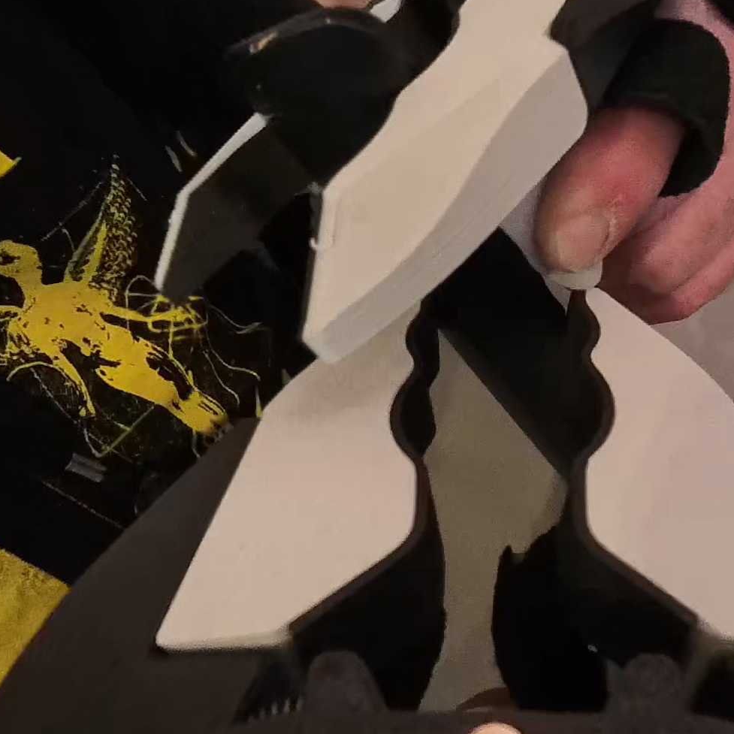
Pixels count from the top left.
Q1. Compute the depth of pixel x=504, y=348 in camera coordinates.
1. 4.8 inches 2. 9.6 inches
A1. 1

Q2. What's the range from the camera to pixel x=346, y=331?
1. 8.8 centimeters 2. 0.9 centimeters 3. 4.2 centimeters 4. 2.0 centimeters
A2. 1

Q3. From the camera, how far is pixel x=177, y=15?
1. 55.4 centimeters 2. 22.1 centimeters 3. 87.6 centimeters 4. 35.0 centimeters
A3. 4

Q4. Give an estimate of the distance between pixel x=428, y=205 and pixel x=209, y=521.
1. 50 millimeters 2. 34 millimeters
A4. 1

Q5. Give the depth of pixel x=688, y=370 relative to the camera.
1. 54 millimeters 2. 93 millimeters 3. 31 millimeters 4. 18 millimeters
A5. 2

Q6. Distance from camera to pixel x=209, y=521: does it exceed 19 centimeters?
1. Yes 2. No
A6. 2

